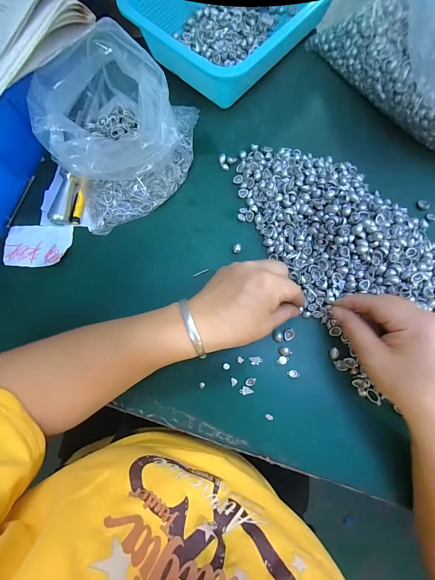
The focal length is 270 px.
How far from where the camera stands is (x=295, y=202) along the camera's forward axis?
0.31 metres

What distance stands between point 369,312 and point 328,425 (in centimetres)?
12.7

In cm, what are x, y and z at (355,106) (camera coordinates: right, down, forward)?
(18.8, -25.0, 36.4)

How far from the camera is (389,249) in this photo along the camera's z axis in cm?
29.0

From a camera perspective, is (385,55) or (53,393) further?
(385,55)

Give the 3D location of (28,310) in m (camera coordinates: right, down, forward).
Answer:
(-0.212, 0.023, 0.299)

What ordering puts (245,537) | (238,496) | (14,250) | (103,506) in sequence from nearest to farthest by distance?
1. (103,506)
2. (245,537)
3. (238,496)
4. (14,250)

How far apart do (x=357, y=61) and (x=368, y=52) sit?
0.052 feet

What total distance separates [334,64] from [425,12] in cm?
9.7

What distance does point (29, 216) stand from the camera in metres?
0.34

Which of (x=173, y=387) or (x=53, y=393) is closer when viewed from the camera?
(x=53, y=393)

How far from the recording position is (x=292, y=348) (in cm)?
28.7

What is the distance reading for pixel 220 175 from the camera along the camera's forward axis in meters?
0.34

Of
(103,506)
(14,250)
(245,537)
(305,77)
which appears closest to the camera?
(103,506)

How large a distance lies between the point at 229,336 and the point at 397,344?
0.435ft

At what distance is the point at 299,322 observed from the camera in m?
0.29

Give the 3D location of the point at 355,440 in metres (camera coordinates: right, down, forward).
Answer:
(0.139, 0.152, 0.269)

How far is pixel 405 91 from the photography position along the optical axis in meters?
0.30

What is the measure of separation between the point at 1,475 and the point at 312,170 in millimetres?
386

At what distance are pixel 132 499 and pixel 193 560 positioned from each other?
5.4 centimetres

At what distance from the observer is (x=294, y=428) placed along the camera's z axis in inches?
10.68

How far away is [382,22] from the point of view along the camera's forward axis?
0.31m

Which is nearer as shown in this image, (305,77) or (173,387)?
(173,387)
